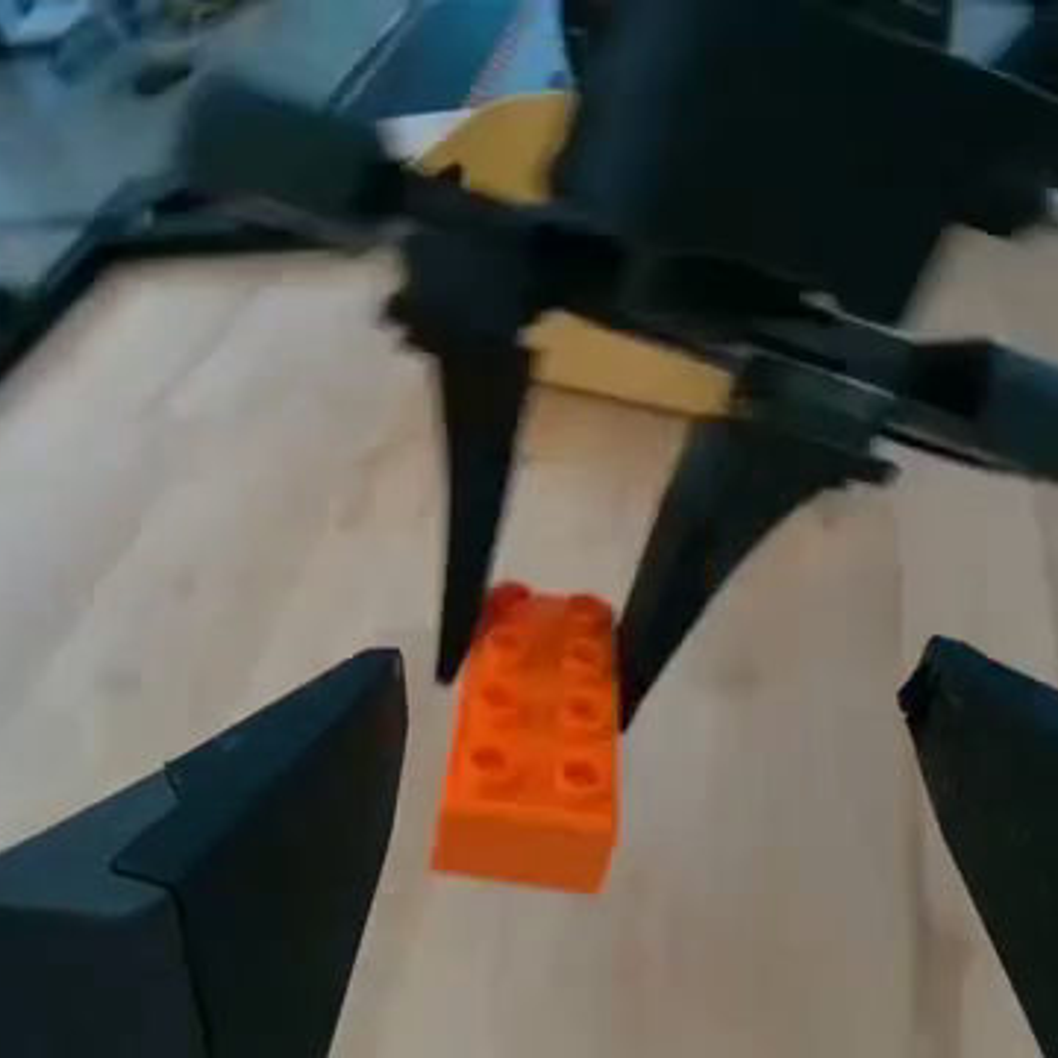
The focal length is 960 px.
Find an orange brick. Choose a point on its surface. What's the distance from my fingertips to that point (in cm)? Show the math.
Where the fingertips would meet: at (660, 704), depth ≈ 11.0 cm
Orange brick: at (527, 797), depth ≈ 17.3 cm
Ahead = object depth − fingertip depth = 17.3 − 11.0 = 6.3 cm
Right of the fingertips ≈ -1.8 cm
Down from the fingertips ≈ 2.8 cm
Total distance = √(ahead² + right² + down²) = √(6.3² + (-1.8)² + 2.8²) = 7.1 cm
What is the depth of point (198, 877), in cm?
6.1
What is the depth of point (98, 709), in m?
0.365
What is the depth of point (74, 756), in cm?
35.1
